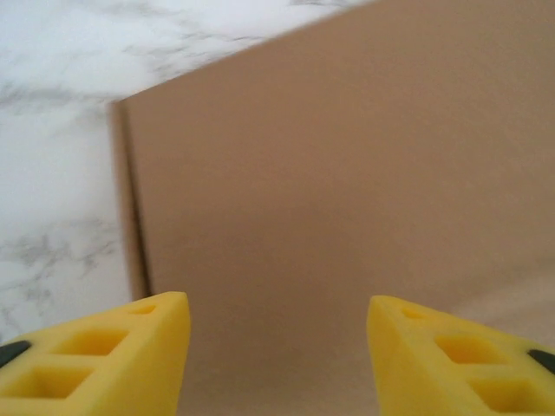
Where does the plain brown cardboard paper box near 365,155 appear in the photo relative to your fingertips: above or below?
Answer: above
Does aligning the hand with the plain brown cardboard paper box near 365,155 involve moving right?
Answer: yes
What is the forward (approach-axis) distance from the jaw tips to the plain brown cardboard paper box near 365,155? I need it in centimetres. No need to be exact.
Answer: 8
